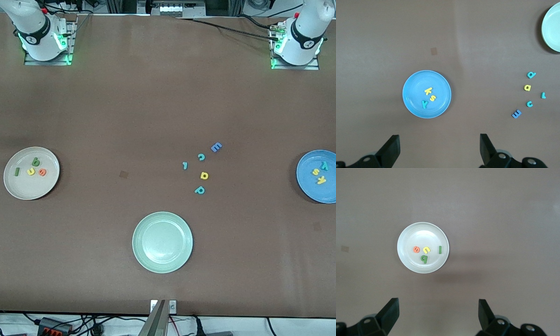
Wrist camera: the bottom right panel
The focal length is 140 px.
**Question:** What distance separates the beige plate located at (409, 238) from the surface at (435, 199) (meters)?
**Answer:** Somewhere around 0.183 m.

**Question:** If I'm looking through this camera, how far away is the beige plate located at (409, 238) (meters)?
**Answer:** It's roughly 0.533 m from the lens.

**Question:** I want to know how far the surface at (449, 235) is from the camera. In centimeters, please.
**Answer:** Somewhere near 53.6 cm.

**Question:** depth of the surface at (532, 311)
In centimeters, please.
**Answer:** The depth is 57.7 cm.

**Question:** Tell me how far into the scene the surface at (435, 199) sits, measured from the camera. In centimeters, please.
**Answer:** Close to 51.4 cm.

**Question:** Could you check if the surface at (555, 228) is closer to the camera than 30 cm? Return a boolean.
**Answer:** false

